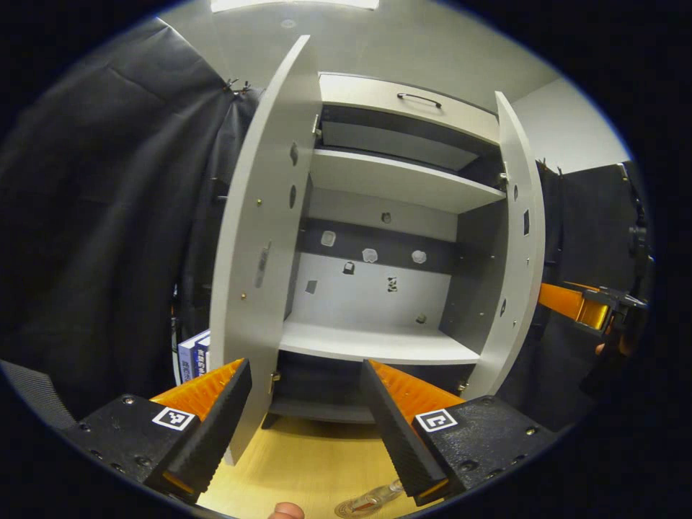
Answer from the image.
### Which object, the cabinet at pixel (385, 288) or pixel (276, 165), has more distance to the camera?
The cabinet at pixel (385, 288).

### What's the depth to pixel (174, 351) (millimeters)?
621 millimeters.

### Estimate the real-world distance between the cabinet at pixel (385, 288) and pixel (254, 254). In millimeters, please.
537 millimeters.

